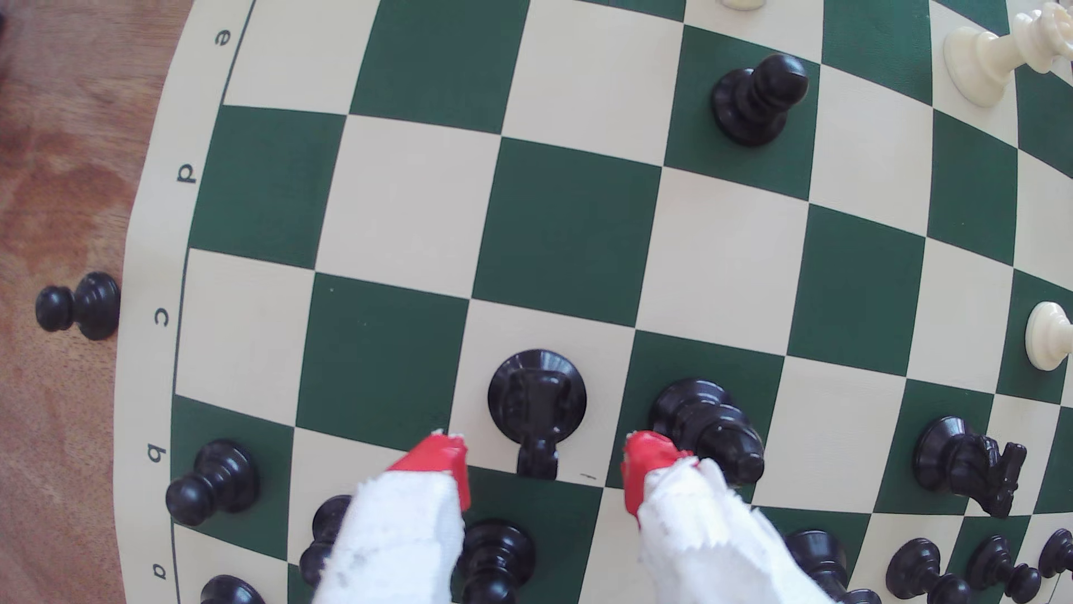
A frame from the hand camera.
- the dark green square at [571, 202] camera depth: 15.1 centimeters.
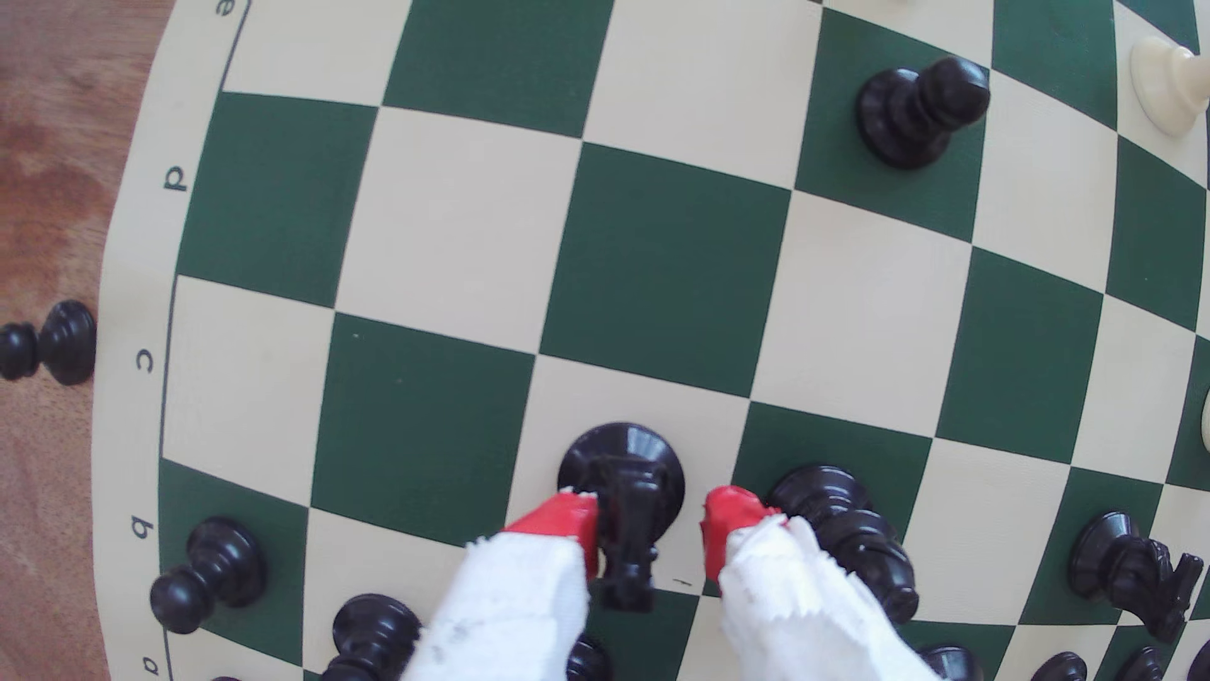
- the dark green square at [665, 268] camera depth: 13.0 centimeters.
